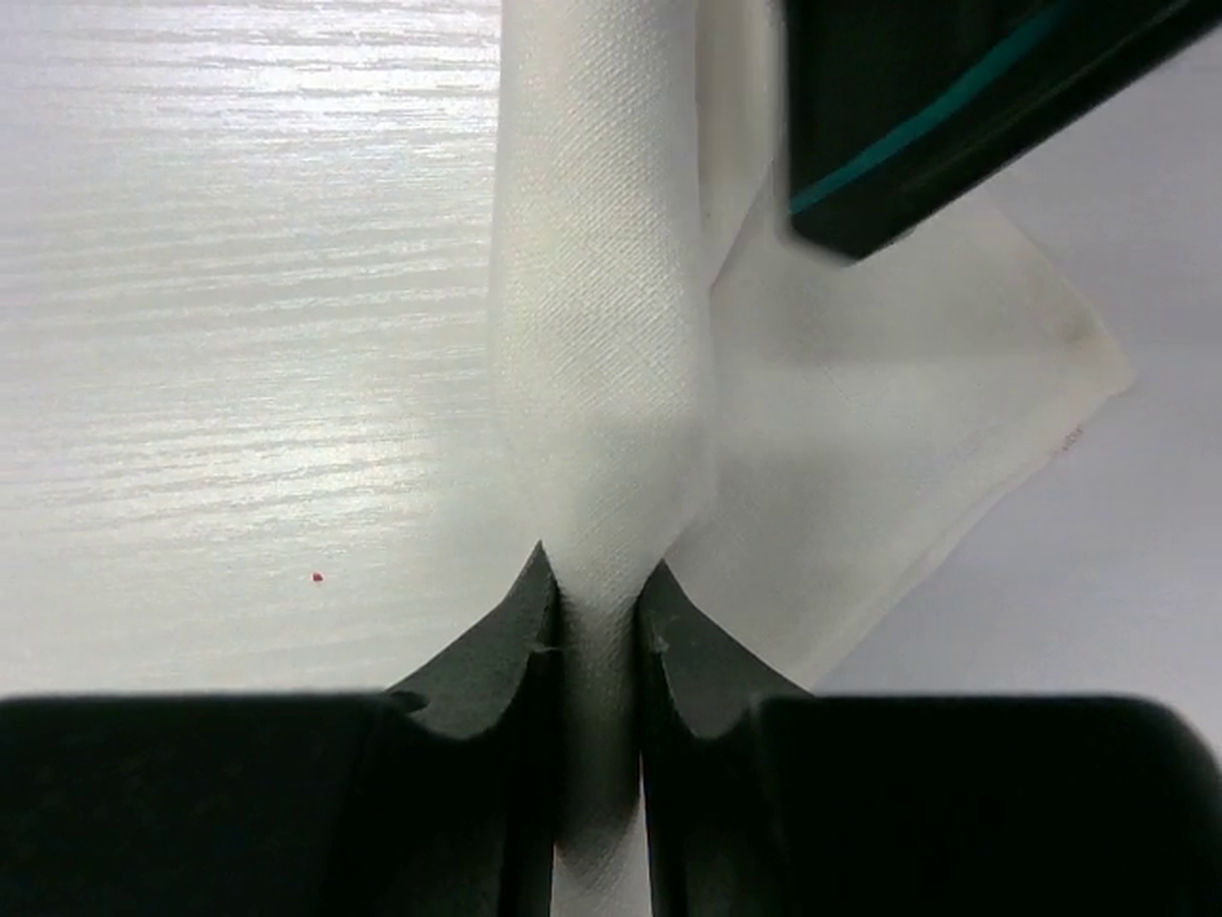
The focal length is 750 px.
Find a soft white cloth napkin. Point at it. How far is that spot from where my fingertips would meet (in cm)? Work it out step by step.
Where the fingertips would meet: at (597, 565), depth ≈ 14.9 cm
Soft white cloth napkin: at (736, 405), depth ≈ 15.7 cm
Forward = object depth - fingertip depth = 15.7 - 14.9 = 0.8 cm
Right of the fingertips ≈ 2.9 cm
Down from the fingertips ≈ -3.2 cm
Total distance = sqrt(forward^2 + right^2 + down^2) = sqrt(0.8^2 + 2.9^2 + (-3.2)^2) = 4.4 cm
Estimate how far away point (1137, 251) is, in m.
0.160
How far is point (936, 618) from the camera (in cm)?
17.2
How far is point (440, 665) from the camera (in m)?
0.090
